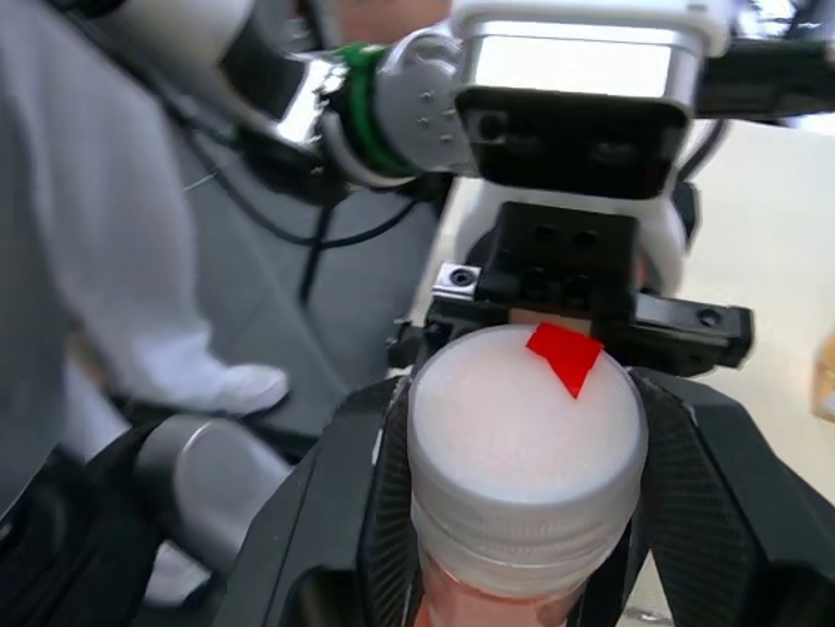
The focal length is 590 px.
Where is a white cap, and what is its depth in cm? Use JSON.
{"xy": [526, 468], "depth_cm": 8.1}
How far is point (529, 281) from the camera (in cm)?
13.3
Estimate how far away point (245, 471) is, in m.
0.434
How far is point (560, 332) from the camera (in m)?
0.098
